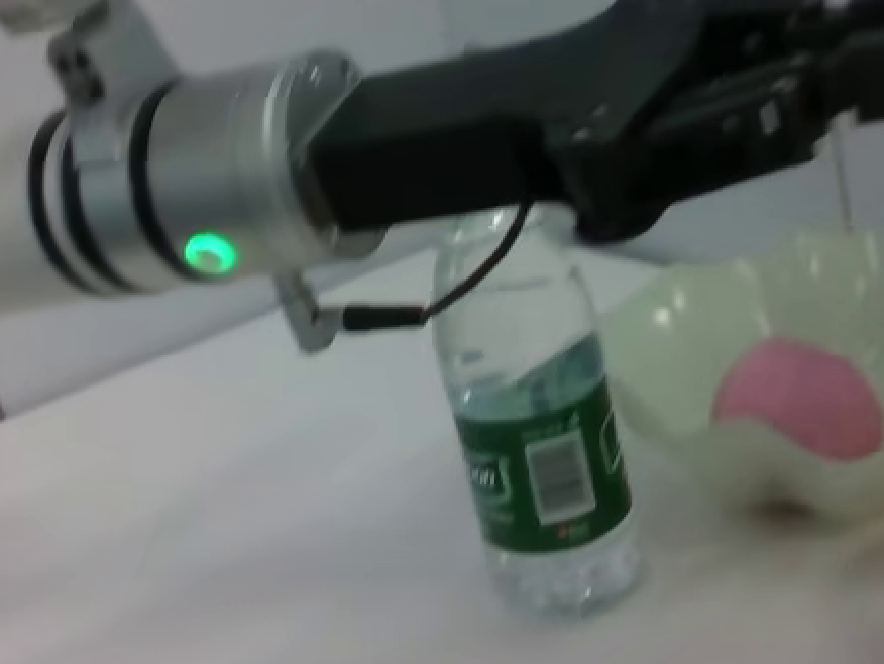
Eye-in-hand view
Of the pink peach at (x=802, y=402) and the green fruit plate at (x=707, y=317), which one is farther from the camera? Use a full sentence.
Of the two, the green fruit plate at (x=707, y=317) and the pink peach at (x=802, y=402), the farther is the green fruit plate.
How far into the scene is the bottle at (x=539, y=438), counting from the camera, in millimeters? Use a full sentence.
In this image, the depth of the bottle at (x=539, y=438) is roughly 436 millimeters.
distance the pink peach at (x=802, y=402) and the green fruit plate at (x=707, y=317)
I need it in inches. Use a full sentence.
The pink peach at (x=802, y=402) and the green fruit plate at (x=707, y=317) sit about 5.3 inches from each other.
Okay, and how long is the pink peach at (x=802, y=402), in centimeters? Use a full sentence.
In real life, the pink peach at (x=802, y=402) is about 6.0 centimeters long.
